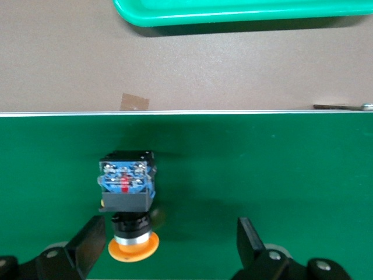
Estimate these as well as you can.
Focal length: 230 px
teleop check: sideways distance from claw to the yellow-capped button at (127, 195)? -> 3.0 cm left
